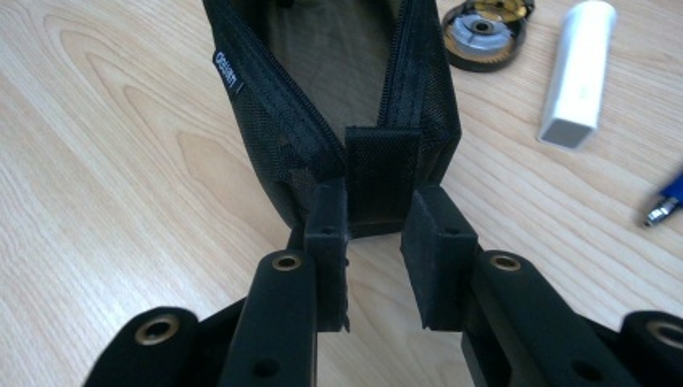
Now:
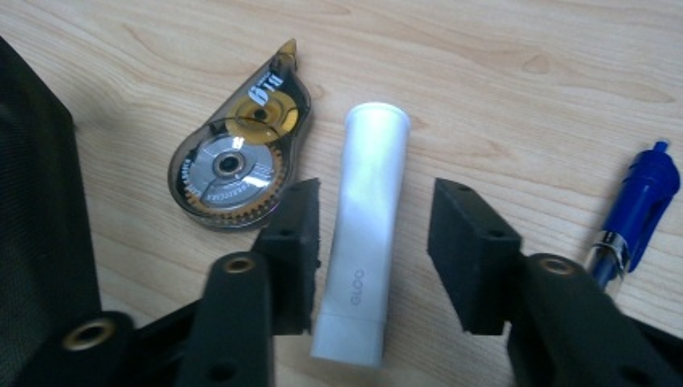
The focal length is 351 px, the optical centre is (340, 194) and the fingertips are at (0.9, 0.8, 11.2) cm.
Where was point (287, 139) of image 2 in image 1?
[521, 21]
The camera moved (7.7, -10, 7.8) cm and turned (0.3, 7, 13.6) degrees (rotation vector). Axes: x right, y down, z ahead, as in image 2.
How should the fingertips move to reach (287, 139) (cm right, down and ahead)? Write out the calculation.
Same point in image 1: (521, 21)
Lens distortion: small
Without the rotation = (521, 21) rotated by (-0.3, -7, -13.6) degrees = (427, 0)
Disparity in x = 427 - 287 = 140 px
Pixels from centre = 427 - 340 = 87 px
Depth = (focal length × move right - pixels from centre × move ahead) / disparity = (351 × 7.7 - 87 × 7.8) / 140 = (2702.7 - 678.6) / 140 = 2024.1 / 140 = 14.5 cm
Right of the camera = (x - centre x) × depth / focal length = (287 - 340) × 14.5 / 351 = -2.2 cm
Down from the camera = (y - centre y) × depth / focal length = (139 - 194) × 14.5 / 351 = -2.3 cm
Offset = (right, down, depth) - fingertips = (-2.2, -2.3, 14.5) - (0.9, 0.8, 11.2) = (-3.1, -3.1, 3.3) cm
Is that point where the fingertips would close? no
